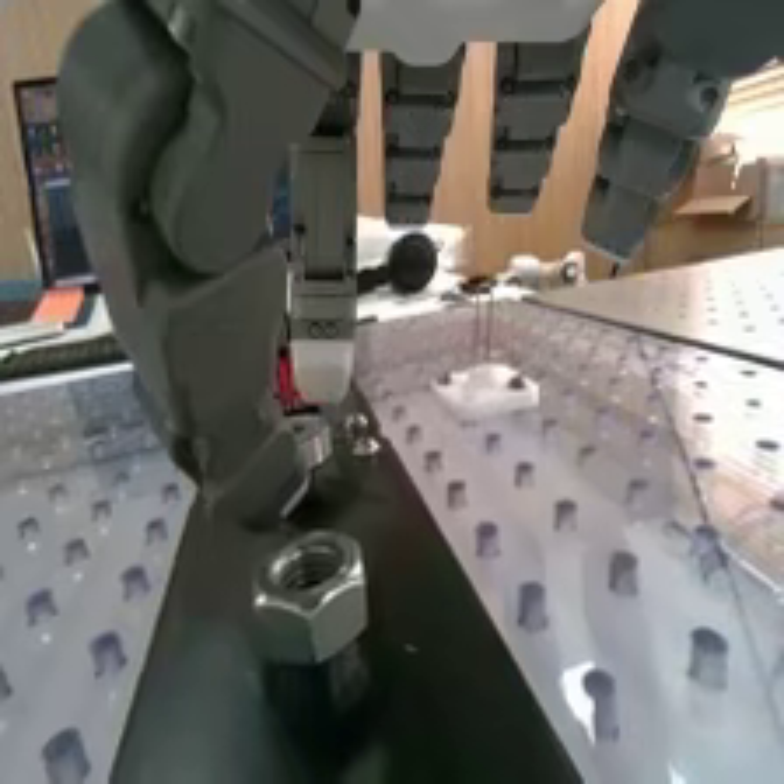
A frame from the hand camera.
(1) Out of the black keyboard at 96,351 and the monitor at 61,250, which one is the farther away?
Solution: The monitor
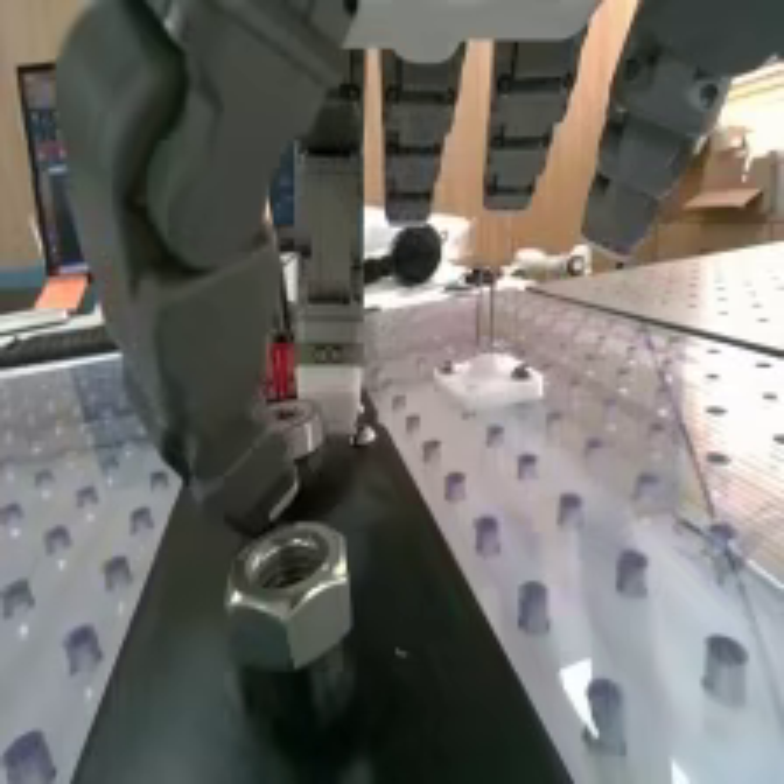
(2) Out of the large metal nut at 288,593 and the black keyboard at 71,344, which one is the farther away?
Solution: The black keyboard
